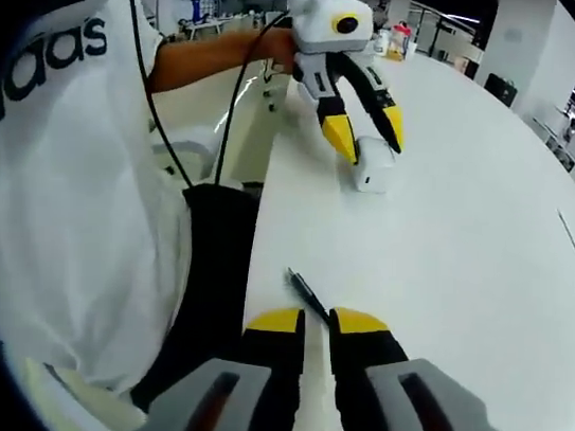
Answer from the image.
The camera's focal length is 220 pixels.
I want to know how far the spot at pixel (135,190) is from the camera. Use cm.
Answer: 19.0 cm.
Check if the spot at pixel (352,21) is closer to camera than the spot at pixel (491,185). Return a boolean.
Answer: True
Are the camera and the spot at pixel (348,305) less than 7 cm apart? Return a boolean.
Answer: False
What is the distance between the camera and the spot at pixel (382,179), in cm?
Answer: 19.3 cm.
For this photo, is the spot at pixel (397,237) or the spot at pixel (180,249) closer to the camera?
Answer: The spot at pixel (397,237).
